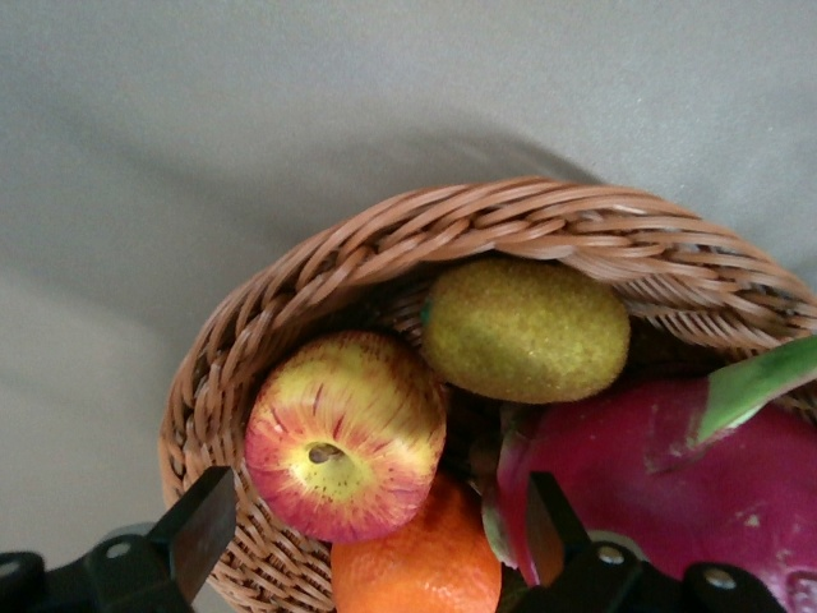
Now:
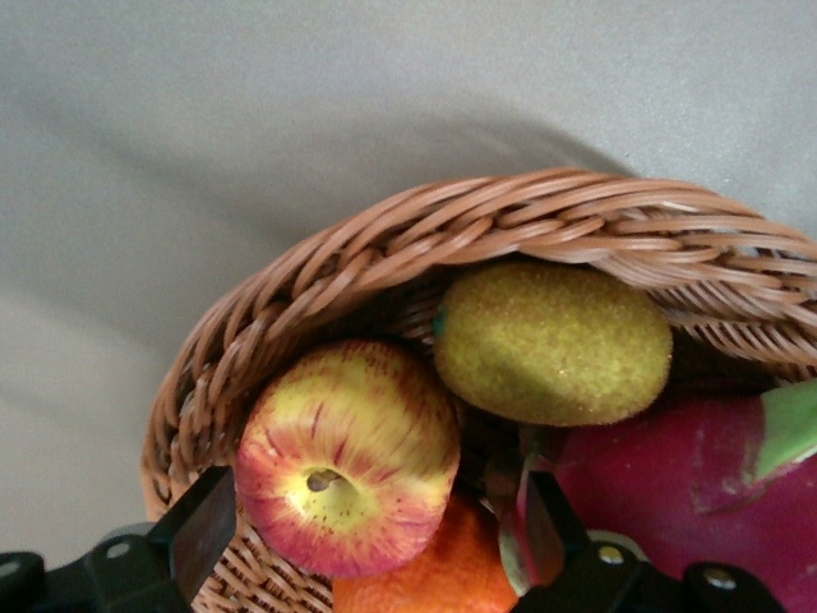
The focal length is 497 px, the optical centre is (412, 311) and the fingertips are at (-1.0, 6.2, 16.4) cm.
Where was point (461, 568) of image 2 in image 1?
[448, 537]
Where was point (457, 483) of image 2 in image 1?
[443, 459]
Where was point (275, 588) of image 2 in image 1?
[277, 562]
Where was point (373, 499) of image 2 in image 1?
[367, 469]
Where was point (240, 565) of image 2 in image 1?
[246, 539]
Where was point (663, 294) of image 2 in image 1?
[625, 287]
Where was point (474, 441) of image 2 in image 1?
[460, 425]
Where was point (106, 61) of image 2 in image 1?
[125, 81]
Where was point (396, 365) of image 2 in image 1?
[387, 352]
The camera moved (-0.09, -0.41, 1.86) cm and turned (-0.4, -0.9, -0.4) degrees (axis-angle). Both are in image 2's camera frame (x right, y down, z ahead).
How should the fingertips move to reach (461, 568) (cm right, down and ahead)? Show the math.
Same point in image 1: (448, 537)
Lens distortion: small
Without the rotation = (448, 537) rotated by (0.4, 0.9, 0.4) degrees = (454, 533)
Shift in y = 533 - 568 = -35 px
Pixels from centre = 533 - 311 = 222 px
Depth = (focal length * move down - pixels from centre * move ahead) / shift = (497 * (-0.41) - 222 * 1.86) / (-35) = (-203.77 - 412.92) / (-35) = -616.69 / (-35) = 17.6 cm
Right of the camera = (x - centre x) * depth / focal length = (461 - 412) * 17.6 / 497 = 1.7 cm
Down from the camera = (y - centre y) * depth / focal length = (568 - 311) * 17.6 / 497 = 9.1 cm
From the fingertips = (right, down, depth) - fingertips = (1.7, 9.1, 17.6) - (-1.0, 6.2, 16.4) = (2.7, 2.9, 1.2) cm
Between the fingers? no
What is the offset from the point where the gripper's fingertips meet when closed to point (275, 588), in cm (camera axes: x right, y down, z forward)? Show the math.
Same point in image 1: (277, 562)
Lens distortion: small
Without the rotation = (277, 562) rotated by (0.4, 0.9, 0.4) degrees = (284, 556)
Shift in y = 556 - 588 = -32 px
Pixels from centre = 556 - 311 = 245 px
Depth = (focal length * move down - pixels from centre * move ahead) / shift = (497 * (-0.41) - 245 * 1.86) / (-32) = (-203.77 - 455.7) / (-32) = -659.47 / (-32) = 20.6 cm
Right of the camera ≈ -5.8 cm
Down from the camera ≈ 11.6 cm
From the fingertips = (right, down, depth) - fingertips = (-5.8, 11.6, 20.6) - (-1.0, 6.2, 16.4) = (-4.8, 5.4, 4.2) cm
Between the fingers? no
